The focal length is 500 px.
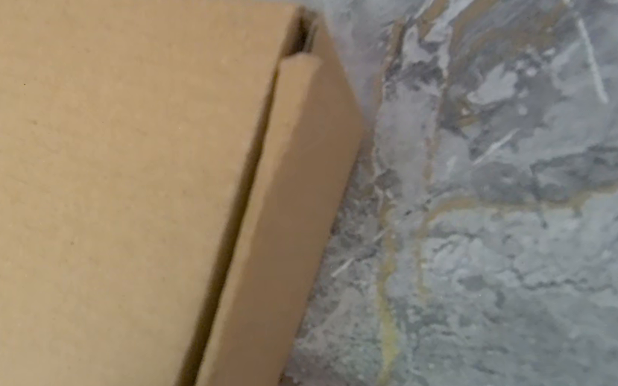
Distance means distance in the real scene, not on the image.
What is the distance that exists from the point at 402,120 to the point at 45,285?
87mm

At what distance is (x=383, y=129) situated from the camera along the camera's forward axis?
0.13m

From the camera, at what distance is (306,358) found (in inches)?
5.09

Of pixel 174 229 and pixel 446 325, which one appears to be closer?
pixel 174 229

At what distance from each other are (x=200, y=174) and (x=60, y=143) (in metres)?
0.03

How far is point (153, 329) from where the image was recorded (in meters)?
0.08

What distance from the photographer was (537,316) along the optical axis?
0.12 m

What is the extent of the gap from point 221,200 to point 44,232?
0.04m

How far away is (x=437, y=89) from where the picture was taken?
0.422ft

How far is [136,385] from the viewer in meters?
0.08

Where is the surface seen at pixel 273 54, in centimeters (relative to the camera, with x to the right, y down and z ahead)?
(-0.6, -2.1, 8.4)

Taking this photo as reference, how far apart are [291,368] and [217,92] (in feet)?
0.24

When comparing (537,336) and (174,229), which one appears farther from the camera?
(537,336)

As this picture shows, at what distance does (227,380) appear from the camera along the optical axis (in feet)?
0.29

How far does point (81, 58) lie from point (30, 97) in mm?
15

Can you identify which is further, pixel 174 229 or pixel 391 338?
pixel 391 338

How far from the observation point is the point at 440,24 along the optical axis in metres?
0.13

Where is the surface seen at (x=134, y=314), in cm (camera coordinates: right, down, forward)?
(-3.0, 2.0, 8.4)

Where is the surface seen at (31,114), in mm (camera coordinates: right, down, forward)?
(-57, -16, 95)

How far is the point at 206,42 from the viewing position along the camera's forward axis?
0.09 m
